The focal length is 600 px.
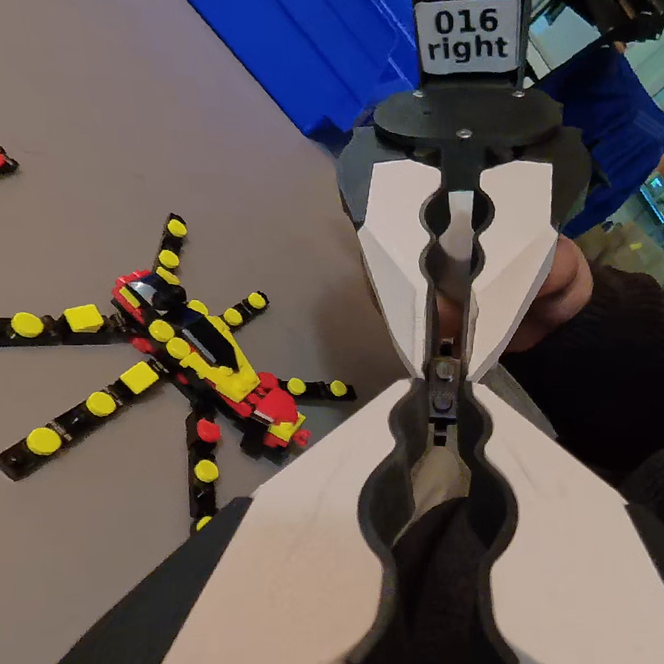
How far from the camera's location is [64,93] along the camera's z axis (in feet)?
1.055

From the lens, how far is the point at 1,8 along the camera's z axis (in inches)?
12.96

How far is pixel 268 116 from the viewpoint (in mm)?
474

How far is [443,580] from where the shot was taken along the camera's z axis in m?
0.226

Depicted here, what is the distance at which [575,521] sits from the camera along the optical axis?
81 mm

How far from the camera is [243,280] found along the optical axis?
32.3 cm

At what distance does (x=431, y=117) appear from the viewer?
0.803ft
